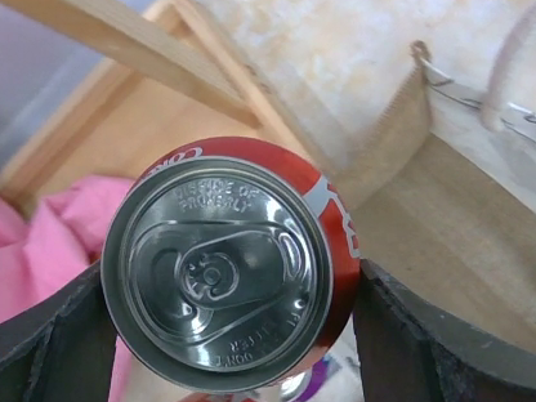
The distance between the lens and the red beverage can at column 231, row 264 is twelve centimetres.
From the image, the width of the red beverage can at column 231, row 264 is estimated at six centimetres.
